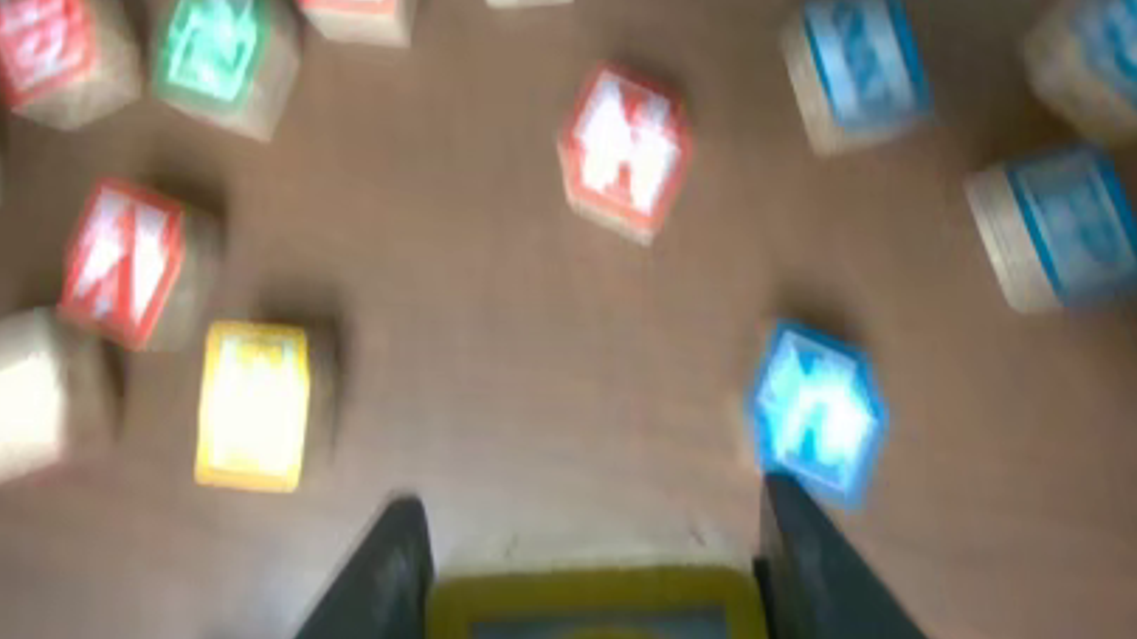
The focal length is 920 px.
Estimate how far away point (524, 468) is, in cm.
28.1
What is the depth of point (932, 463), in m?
0.278
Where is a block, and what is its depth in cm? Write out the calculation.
Position in the image: (1053, 212)
Opposite edges: (1037, 159), (1085, 303)
Size in pixels = sqrt((1085 - 1037)^2 + (303 - 159)^2) = 152 px
True size ≈ 4.3 cm
Depth = focal length * true size / size in pixels = 920 * 4.3 / 152 = 26.0 cm
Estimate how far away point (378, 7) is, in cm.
27.1
